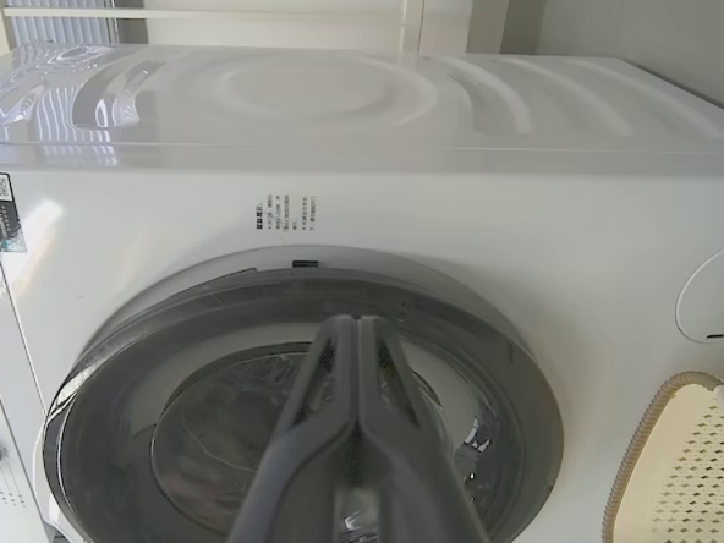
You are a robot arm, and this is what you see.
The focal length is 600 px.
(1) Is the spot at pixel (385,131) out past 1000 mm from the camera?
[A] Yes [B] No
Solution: B
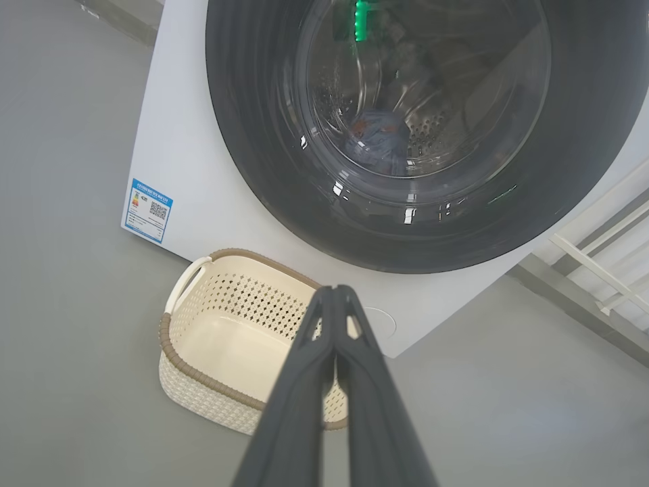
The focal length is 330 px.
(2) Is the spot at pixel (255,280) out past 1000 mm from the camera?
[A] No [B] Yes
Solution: A
